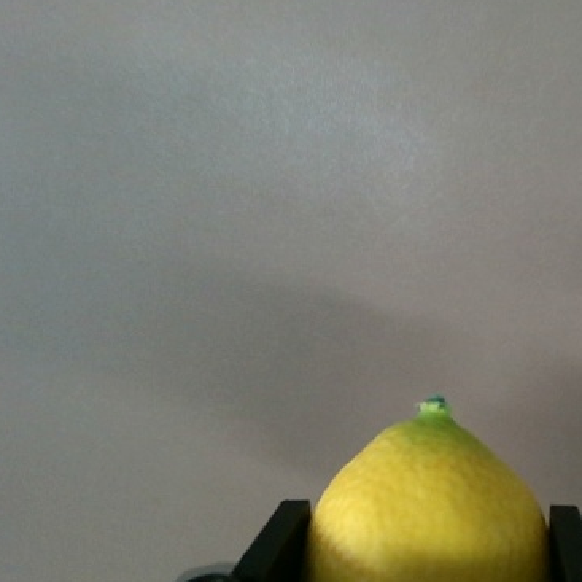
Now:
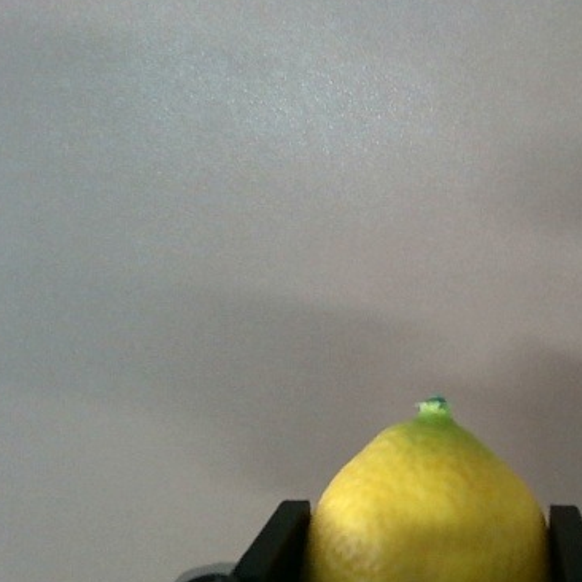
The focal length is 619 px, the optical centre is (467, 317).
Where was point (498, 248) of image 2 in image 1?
[423, 224]
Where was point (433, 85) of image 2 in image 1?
[378, 79]
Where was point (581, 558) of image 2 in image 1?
on the gripper
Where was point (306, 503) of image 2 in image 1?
on the gripper
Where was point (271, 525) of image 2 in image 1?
on the gripper
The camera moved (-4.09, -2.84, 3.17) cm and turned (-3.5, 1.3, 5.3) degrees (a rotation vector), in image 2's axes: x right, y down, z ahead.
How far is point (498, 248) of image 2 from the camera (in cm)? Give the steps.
In image 1: (423, 224)
Lens distortion: small
With the camera's turn undone = (423, 224) rotated by (3.5, -1.3, -5.3) degrees = (398, 190)
Parallax in x = 398 - 498 = -100 px
Pixels from centre = 398 - 467 = -69 px
Depth = (focal length * move right - pixels from centre * move ahead) / parallax = (619 * (-4.09) - (-69) * 3.17) / (-100) = (-2531.71 - (-218.73)) / (-100) = -2312.98 / (-100) = 23.1 cm
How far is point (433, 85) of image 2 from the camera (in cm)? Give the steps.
In image 1: (378, 79)
Lens distortion: small
With the camera's turn undone = (378, 79) rotated by (3.5, -1.3, -5.3) degrees = (337, 44)
Parallax in x = 337 - 433 = -96 px
Pixels from centre = 337 - 467 = -130 px
Depth = (focal length * move right - pixels from centre * move ahead) / parallax = (619 * (-4.09) - (-130) * 3.17) / (-96) = (-2531.71 - (-412.1)) / (-96) = -2119.61 / (-96) = 22.1 cm
